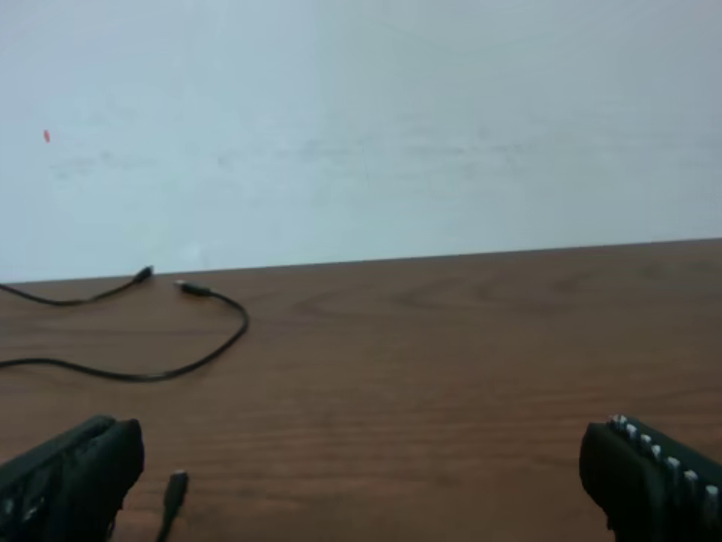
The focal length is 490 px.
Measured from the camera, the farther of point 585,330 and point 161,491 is point 585,330.
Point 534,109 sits 23.3 inches from the camera.
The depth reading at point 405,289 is 22.6 inches.
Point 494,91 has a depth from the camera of 22.5 inches.
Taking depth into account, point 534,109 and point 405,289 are 10.7 inches apart.
